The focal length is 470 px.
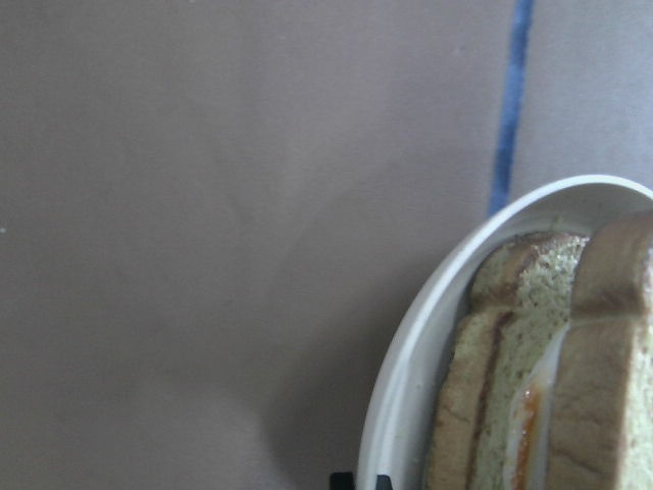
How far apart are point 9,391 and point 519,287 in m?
0.18

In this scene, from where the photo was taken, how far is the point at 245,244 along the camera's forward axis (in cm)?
19.3

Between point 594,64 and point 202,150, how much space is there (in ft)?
0.69

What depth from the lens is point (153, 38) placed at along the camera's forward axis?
178 mm

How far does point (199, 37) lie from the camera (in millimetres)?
184

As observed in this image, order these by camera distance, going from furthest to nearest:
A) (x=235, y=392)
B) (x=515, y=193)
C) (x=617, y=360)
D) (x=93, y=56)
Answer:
1. (x=515, y=193)
2. (x=235, y=392)
3. (x=93, y=56)
4. (x=617, y=360)

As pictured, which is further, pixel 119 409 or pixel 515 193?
pixel 515 193

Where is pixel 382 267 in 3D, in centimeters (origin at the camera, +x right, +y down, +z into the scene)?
(2.5, 0.9, 21.3)

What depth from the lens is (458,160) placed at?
22.5 cm

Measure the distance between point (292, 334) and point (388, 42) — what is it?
0.442 ft

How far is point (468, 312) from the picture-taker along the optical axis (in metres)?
0.18

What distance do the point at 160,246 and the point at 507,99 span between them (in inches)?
6.95

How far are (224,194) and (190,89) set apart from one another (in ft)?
0.14

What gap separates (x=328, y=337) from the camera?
0.673 ft

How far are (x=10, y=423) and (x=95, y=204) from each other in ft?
0.27

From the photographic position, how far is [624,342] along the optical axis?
5.25 inches

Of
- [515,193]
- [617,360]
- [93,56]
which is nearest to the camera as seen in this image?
[617,360]

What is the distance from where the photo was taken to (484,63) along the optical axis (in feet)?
0.75

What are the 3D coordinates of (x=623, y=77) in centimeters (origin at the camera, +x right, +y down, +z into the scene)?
(16.3, -9.3, 25.9)

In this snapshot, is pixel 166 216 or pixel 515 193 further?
pixel 515 193

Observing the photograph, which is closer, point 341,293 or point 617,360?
point 617,360

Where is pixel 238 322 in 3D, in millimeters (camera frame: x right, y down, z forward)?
(-36, 30, 193)

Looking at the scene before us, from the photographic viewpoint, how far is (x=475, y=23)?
0.739ft
